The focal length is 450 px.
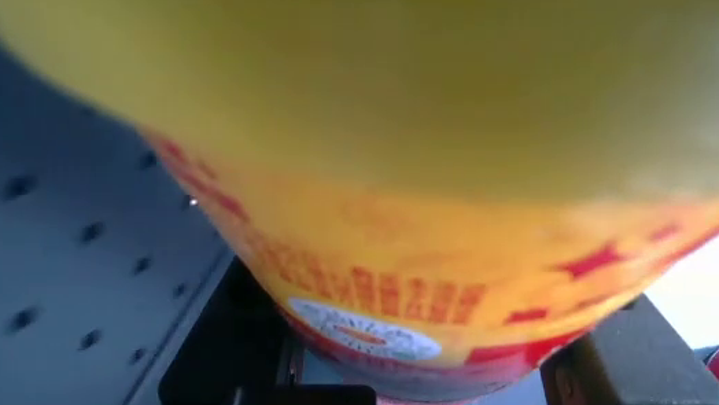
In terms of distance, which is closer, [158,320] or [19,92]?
[19,92]

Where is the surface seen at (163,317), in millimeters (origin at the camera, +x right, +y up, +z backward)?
(-70, -41, -165)

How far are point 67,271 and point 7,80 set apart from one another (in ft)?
0.172

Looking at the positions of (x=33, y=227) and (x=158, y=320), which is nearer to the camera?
(x=33, y=227)

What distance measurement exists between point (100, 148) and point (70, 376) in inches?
2.75

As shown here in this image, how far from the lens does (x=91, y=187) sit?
0.118 metres

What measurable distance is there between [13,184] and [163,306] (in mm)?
76

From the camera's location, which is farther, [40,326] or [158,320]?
[158,320]

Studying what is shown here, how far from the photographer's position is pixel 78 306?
12.8cm

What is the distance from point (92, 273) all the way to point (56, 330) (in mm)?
17

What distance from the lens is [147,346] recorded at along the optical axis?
16.2cm

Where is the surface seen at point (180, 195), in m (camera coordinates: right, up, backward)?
(-0.059, 0.002, -0.151)

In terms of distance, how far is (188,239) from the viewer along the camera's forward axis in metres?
0.162

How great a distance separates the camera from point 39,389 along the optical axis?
0.126 meters

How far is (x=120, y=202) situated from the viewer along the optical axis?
0.128 metres

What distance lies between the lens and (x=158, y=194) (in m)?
0.141

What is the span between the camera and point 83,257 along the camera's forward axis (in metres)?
0.123

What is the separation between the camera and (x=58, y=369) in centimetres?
13.0

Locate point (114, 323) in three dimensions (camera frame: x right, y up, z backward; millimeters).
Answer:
(-76, -38, -143)

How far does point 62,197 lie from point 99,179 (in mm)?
10
